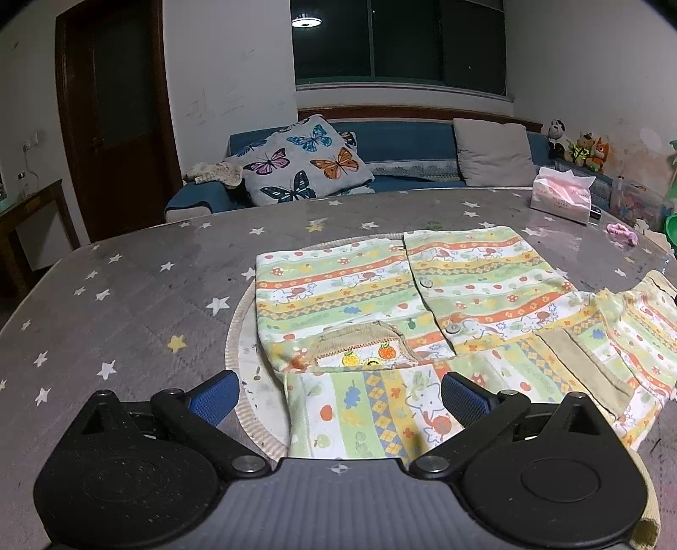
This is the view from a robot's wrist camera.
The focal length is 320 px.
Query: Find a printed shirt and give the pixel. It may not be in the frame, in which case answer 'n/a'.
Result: (x=423, y=296)
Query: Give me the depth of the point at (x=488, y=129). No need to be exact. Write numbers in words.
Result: One hundred sixty-five centimetres.
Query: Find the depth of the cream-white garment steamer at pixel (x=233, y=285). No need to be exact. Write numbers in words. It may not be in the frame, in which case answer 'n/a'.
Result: n/a
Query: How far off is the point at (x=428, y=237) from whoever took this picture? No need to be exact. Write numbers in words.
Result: Thirty-eight centimetres.
